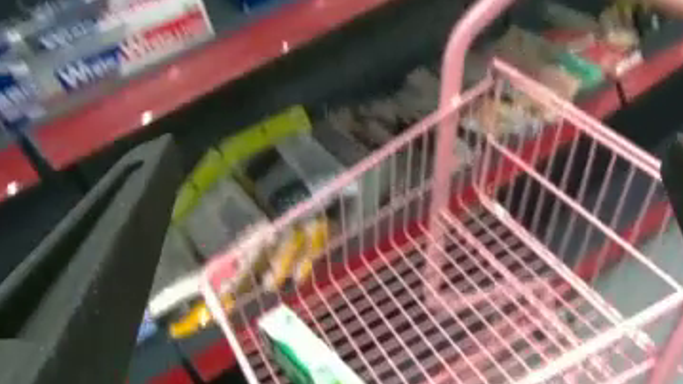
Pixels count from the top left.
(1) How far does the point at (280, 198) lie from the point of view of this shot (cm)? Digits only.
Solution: 94.4
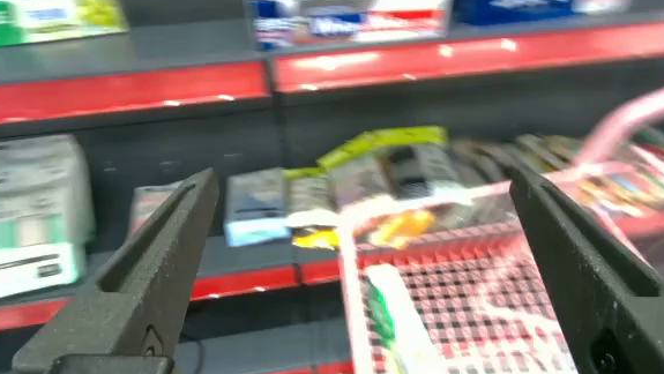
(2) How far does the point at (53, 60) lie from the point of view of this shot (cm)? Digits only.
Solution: 46.4
